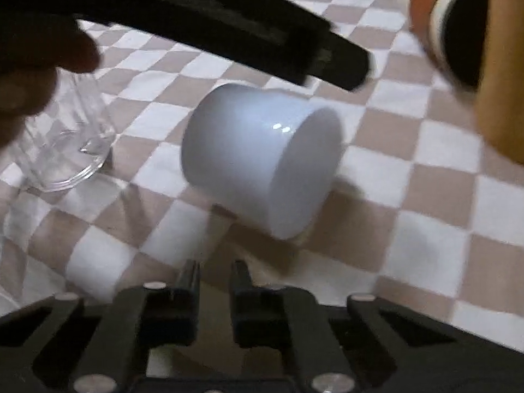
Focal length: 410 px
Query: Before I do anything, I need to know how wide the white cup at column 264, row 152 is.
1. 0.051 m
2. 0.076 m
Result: 2
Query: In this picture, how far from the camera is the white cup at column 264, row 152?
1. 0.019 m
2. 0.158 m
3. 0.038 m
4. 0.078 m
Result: 2
